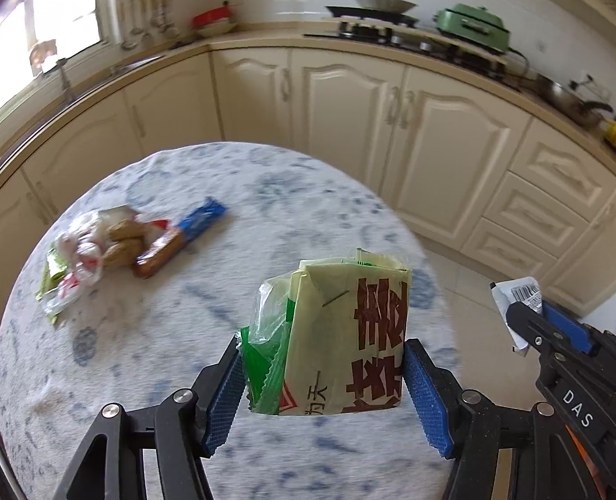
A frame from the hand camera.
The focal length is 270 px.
Distance of the surface at (x=485, y=296) from the lens? No need to be exact. Spell it out.
Answer: Ninety-five centimetres.
Which of these two is further from the camera: the surface at (x=197, y=64), the surface at (x=264, y=221)?
Answer: The surface at (x=197, y=64).
please estimate depth for the surface at (x=356, y=136)
No need to be exact. Spell it out.
Answer: Ninety centimetres.
